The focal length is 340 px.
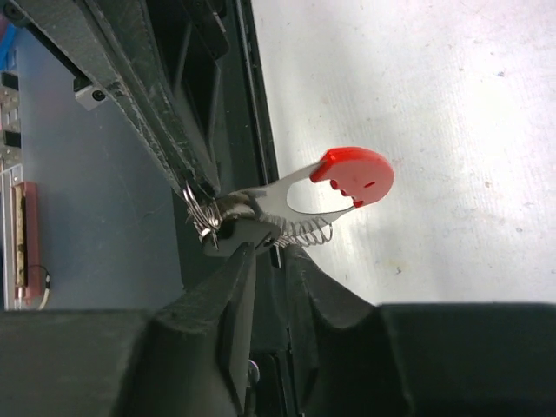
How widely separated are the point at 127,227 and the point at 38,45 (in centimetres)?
43.7

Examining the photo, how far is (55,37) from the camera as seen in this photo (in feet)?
0.353

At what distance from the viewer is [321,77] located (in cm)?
36.2

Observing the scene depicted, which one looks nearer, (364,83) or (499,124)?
(499,124)

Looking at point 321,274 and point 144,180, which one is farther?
point 144,180

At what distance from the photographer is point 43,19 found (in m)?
0.106

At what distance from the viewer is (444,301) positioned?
294 mm

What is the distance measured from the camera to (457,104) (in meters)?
0.299

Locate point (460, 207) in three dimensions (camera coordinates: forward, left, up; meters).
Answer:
(0.292, -0.159, 0.000)

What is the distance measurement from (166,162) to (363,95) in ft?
0.898

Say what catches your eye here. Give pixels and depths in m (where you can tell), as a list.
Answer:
- wire coil [307, 233]
- small black key tag [240, 234]: 0.143 m

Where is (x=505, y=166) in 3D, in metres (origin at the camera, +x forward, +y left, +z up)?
(0.279, -0.189, 0.034)

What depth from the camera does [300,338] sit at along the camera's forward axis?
67 millimetres

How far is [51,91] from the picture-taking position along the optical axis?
1.998 feet

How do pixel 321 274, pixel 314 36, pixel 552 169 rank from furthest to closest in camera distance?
pixel 314 36 → pixel 552 169 → pixel 321 274

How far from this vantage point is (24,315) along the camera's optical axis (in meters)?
0.033

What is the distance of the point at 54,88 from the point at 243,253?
65.8 cm

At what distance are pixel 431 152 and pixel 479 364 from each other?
30.8cm
